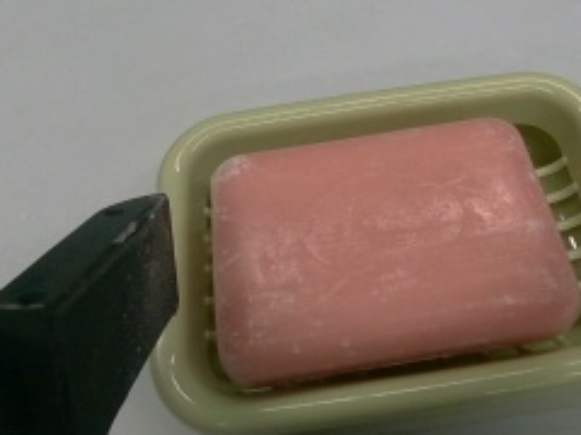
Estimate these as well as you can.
How long is the pink soap bar at [388, 250], as best you can tell? A rough figure will do.
=> 76 mm.
Jaw opening for the pink soap bar at [388, 250]? A rough figure will do.
=> 52 mm.
For this image, determine the depth of the pale green soap dish at [359, 416]. A rough figure will do.
=> 110 mm.
